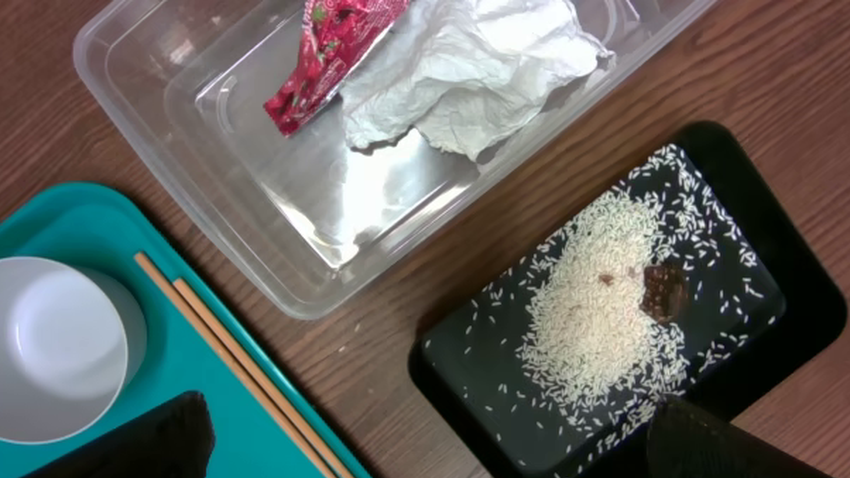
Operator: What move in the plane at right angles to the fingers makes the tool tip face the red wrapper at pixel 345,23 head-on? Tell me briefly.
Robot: Move the gripper 0.054m left and 0.083m up.
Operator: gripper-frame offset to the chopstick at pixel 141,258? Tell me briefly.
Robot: Move the gripper 0.206m left, 0.068m down and 0.221m forward.
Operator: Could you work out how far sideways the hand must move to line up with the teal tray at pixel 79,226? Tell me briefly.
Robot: It's 0.251m left.
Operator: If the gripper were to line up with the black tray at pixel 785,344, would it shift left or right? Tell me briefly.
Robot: Right for the black tray at pixel 785,344.
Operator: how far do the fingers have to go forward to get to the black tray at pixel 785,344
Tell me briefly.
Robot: About 0.216m, forward only.
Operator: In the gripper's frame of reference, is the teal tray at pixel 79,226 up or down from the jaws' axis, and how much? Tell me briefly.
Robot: The gripper should go 0.047m down.
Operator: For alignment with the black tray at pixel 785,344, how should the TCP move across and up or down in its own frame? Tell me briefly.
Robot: It's 0.272m right and 0.138m down.
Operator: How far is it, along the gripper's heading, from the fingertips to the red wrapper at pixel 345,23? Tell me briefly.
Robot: I'd say 0.248m.
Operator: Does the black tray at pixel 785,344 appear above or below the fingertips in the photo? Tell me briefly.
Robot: In the photo, the black tray at pixel 785,344 is above the fingertips.
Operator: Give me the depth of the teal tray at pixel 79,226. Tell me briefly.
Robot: The teal tray at pixel 79,226 sits about 0.325m away.
